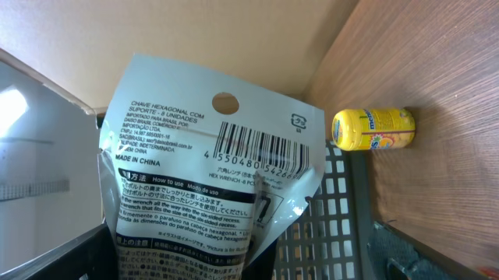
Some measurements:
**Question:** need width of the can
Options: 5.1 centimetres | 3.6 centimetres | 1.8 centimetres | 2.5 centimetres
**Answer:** 5.1 centimetres

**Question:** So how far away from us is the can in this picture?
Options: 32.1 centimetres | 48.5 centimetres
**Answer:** 32.1 centimetres

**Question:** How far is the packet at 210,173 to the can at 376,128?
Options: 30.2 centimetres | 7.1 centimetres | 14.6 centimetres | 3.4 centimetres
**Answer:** 30.2 centimetres

